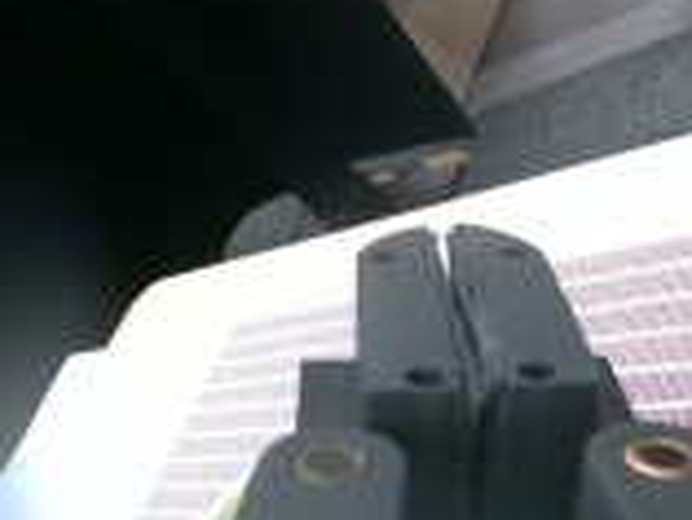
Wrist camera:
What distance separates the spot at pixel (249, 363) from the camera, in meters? about 0.44 metres
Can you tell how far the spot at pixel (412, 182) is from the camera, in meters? about 1.74 metres
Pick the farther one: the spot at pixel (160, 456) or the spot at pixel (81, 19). the spot at pixel (81, 19)
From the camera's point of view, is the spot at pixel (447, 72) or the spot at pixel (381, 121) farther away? the spot at pixel (447, 72)
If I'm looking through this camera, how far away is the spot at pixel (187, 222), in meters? about 1.69 metres
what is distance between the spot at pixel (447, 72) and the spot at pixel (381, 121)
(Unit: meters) about 0.41 metres
